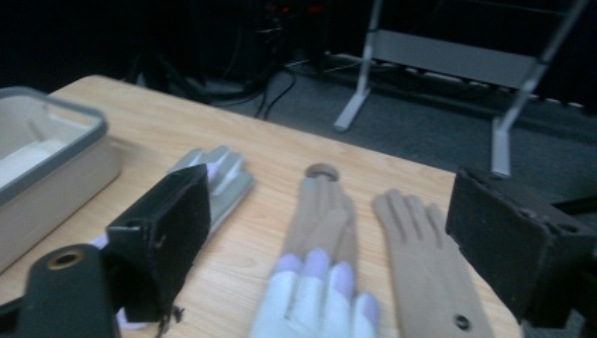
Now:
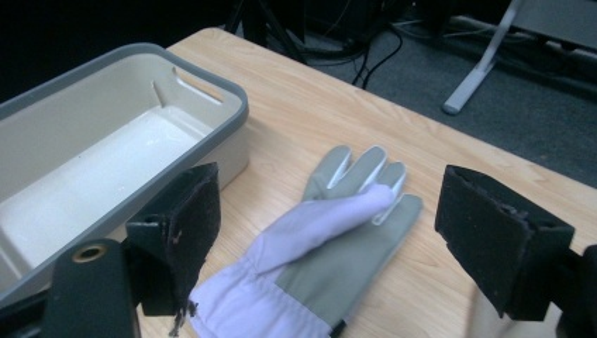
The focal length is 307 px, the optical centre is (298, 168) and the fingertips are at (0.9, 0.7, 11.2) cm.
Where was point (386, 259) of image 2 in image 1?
[221, 217]
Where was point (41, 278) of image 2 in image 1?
out of view
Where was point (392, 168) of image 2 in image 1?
[231, 157]
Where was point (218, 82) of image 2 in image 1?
[84, 110]
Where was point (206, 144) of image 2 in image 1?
[58, 157]
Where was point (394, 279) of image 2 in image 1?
[233, 231]
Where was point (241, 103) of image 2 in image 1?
[98, 121]
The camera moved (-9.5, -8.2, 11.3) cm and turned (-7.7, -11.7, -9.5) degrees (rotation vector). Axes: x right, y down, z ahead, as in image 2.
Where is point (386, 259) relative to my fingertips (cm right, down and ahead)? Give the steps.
In image 1: (221, 217)
Lens distortion: small
With the camera's turn undone = (221, 217) rotated by (7.7, 11.7, 9.5) degrees = (282, 167)
Parallax in x = 282 - 386 = -104 px
Pixels from centre = 282 - 298 = -16 px
Depth = (focal length * move right - pixels from centre * move ahead) / parallax = (307 * (-9.5) - (-16) * 11.3) / (-104) = (-2916.5 - (-180.8)) / (-104) = -2735.7 / (-104) = 26.3 cm
Right of the camera = (x - centre x) * depth / focal length = (386 - 298) * 26.3 / 307 = 7.5 cm
Down from the camera = (y - centre y) * depth / focal length = (259 - 168) * 26.3 / 307 = 7.8 cm
From the fingertips = (right, down, depth) - fingertips = (7.5, 7.8, 26.3) - (0.9, 0.7, 11.2) = (6.6, 7.1, 15.1) cm
Between the fingers? no
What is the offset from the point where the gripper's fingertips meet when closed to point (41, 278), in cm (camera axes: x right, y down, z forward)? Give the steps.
In image 1: out of view, so can't triangulate
Depth: about 19.3 cm
Right of the camera: about -16.3 cm
Down from the camera: about 7.0 cm
From the fingertips = (right, down, depth) - fingertips = (-16.3, 7.0, 19.3) - (0.9, 0.7, 11.2) = (-17.2, 6.3, 8.1) cm
Between the fingers? no
